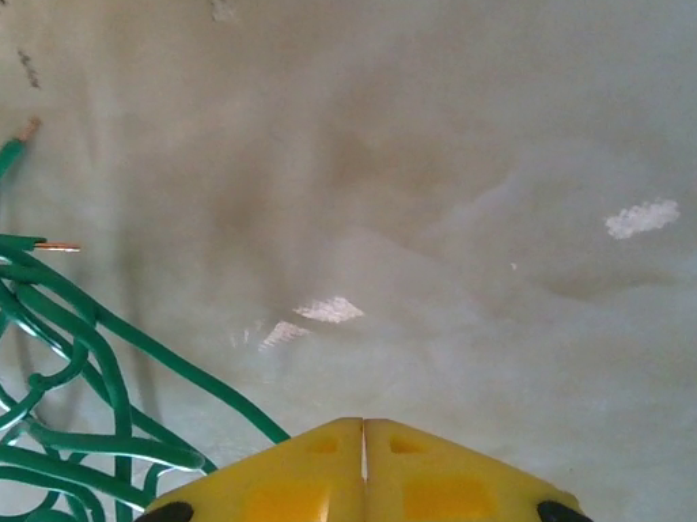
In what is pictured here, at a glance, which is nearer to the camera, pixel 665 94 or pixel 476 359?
pixel 665 94

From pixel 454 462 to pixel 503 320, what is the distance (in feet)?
0.119

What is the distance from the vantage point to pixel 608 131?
3.27 inches

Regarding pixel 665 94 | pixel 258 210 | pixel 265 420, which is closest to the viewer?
pixel 665 94

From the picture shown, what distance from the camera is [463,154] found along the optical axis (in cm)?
8.9

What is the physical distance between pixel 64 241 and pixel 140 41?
0.048 meters

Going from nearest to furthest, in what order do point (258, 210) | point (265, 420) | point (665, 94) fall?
point (665, 94)
point (258, 210)
point (265, 420)

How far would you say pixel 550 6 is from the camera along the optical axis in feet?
0.251

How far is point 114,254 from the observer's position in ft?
0.371

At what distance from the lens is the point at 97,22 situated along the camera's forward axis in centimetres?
9.1

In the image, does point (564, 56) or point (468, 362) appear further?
point (468, 362)

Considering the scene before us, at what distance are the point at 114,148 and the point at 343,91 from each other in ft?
0.151

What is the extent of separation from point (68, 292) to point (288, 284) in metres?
0.047

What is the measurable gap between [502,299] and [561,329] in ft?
0.042

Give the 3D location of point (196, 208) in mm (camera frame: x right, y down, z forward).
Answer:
(-30, -10, 104)

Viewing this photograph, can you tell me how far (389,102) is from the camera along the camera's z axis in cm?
8.8

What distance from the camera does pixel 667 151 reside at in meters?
0.083

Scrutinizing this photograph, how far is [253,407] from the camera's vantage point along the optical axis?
0.407ft

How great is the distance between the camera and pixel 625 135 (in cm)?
8.3

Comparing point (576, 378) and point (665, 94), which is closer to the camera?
point (665, 94)

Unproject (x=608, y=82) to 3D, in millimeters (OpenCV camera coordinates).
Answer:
(40, -27, 80)

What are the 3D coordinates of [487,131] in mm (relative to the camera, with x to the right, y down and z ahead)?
(23, -21, 87)
